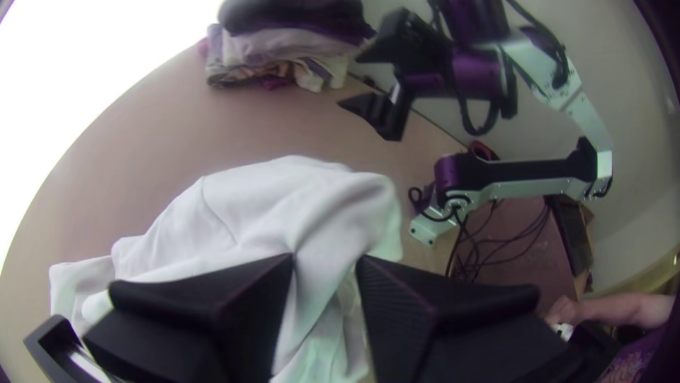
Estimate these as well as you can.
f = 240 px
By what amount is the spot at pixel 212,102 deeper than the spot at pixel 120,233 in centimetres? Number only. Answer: 14.5
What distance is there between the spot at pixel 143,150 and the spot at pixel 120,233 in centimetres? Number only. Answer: 14.9
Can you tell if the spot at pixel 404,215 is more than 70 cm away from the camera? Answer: no
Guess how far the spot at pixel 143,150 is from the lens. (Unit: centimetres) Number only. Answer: 33.1
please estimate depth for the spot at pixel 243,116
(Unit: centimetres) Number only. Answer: 41.0
